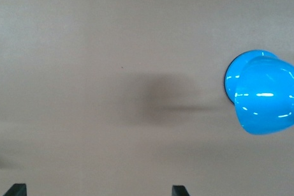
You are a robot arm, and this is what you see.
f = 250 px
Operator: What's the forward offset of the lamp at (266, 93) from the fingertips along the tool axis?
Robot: Approx. 173 mm
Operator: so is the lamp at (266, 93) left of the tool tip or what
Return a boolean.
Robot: False
